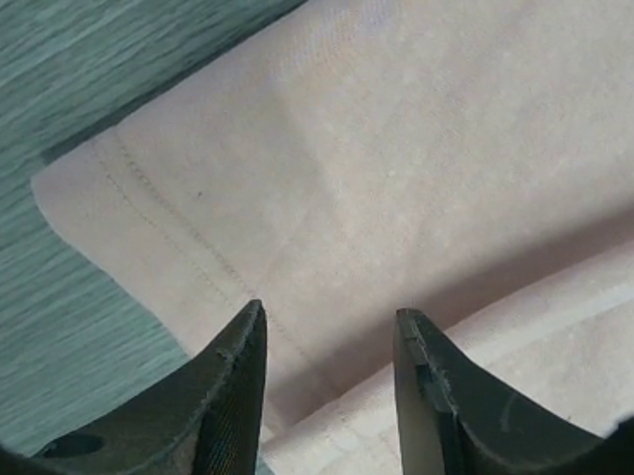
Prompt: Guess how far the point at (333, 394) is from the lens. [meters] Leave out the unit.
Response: 0.217

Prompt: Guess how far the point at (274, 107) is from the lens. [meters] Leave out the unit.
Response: 0.177

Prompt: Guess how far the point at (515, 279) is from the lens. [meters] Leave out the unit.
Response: 0.211

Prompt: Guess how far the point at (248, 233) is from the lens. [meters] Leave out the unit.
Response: 0.196

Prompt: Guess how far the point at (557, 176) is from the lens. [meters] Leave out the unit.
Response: 0.198

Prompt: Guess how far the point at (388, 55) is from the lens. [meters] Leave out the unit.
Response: 0.178

